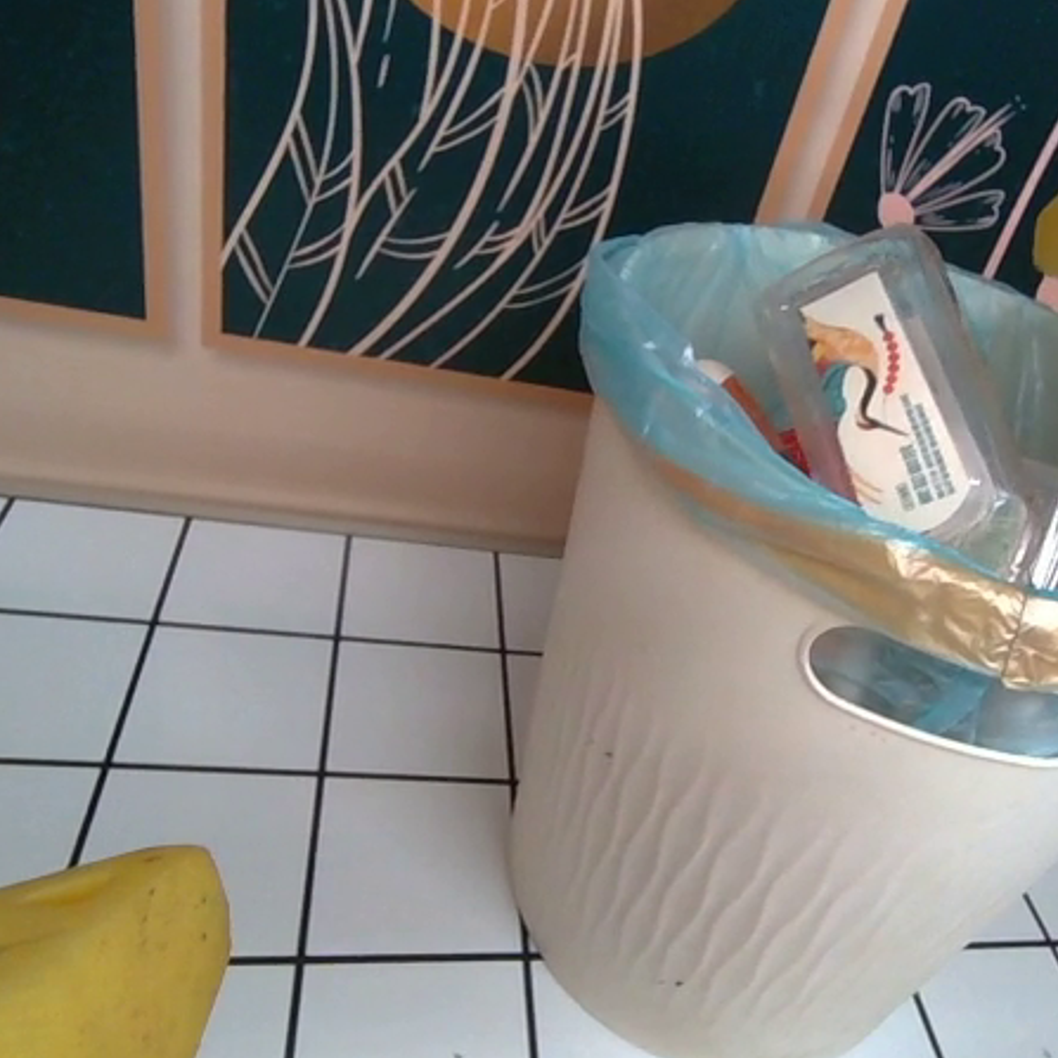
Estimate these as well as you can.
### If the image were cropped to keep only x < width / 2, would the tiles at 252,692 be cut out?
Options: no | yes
no

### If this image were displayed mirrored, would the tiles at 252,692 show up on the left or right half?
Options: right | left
right

